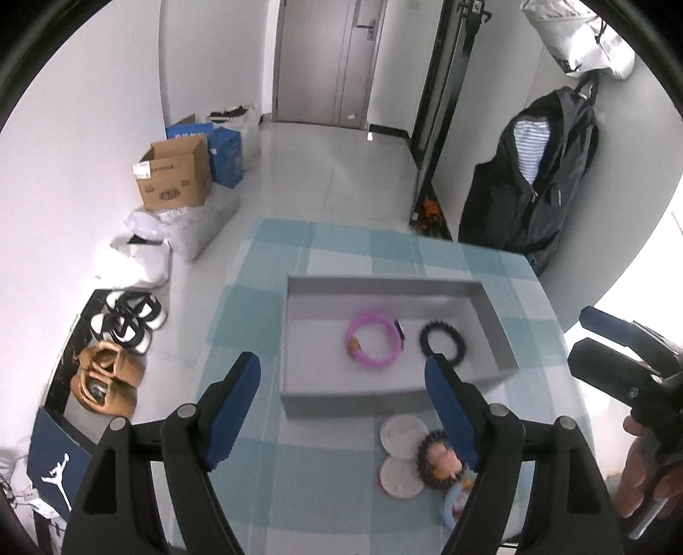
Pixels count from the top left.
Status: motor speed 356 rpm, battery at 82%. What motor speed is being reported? The reported motor speed is 356 rpm.
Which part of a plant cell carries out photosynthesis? The chloroplast.
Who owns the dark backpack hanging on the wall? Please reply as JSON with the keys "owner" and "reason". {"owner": null, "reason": "The photo doesn't show who the backpack belongs to."}
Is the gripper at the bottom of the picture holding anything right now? No, nothing.
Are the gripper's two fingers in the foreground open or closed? Open.
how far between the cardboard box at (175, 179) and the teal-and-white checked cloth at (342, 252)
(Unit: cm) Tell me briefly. The cardboard box at (175, 179) and the teal-and-white checked cloth at (342, 252) are 77.6 cm apart.
